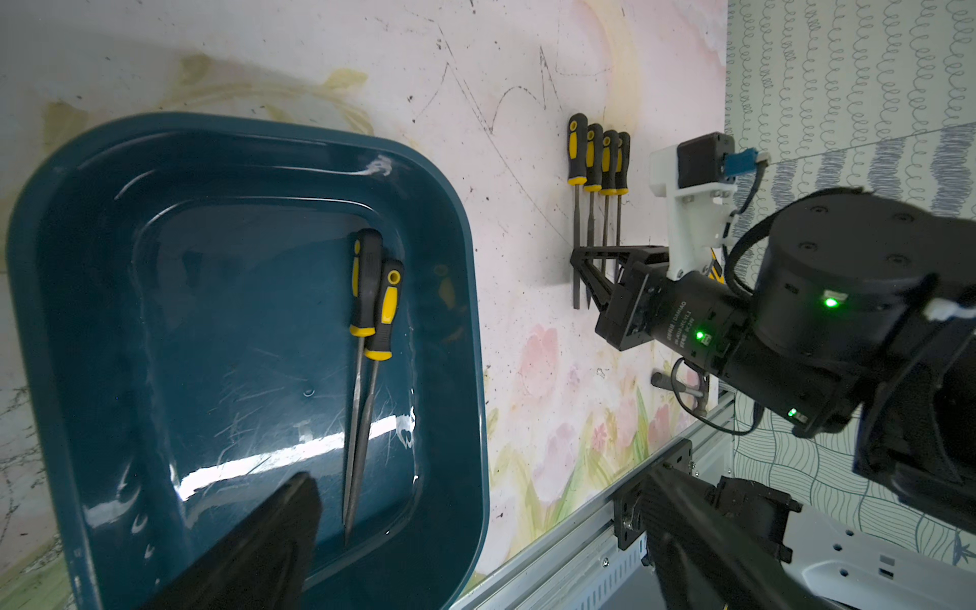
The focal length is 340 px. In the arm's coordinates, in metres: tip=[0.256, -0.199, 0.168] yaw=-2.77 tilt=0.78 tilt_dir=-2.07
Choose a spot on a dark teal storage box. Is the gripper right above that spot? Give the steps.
Dark teal storage box: at (211, 317)
Spot straight below the gripper: (336, 383)
Error right in the image ≈ -0.062 m
Error up in the image ≈ 0.041 m
Image right, in the arm's axes = (cos(yaw), sin(yaw)) = (cos(-2.77), sin(-2.77)) = (-0.932, -0.363)
Image up, in the arm's axes = (-sin(yaw), cos(yaw)) = (0.363, -0.932)
Move = error right × image right + error up × image up = -0.062 × (-0.932, -0.363) + 0.041 × (0.363, -0.932) = (0.073, -0.016) m
Goal = tip + move = (0.256, -0.199) + (0.073, -0.016) = (0.329, -0.215) m
Distance to move = √(0.073² + (-0.016)²) = 0.075 m
Lined up (within 0.02 m)? 0.075 ≥ 0.02, so no
